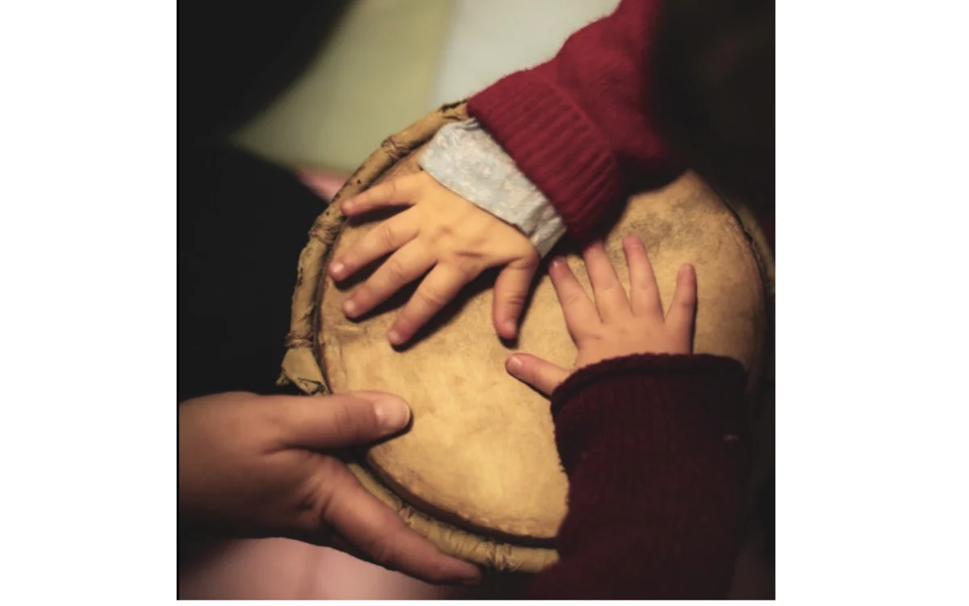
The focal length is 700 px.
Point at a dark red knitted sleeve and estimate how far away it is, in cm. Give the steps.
Position in the image: (649, 479)
Edge pixels: (628, 597), (674, 357)
Size in the image = √((674 − 628)² + (597 − 357)²) = 244 px
Real size ≈ 13.5 cm
Distance = focal length × real size ÷ size in the image = 700 × 13.5 ÷ 244 = 38.7 cm
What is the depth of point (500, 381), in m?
0.43
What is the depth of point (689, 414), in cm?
39.8
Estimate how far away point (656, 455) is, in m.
0.39
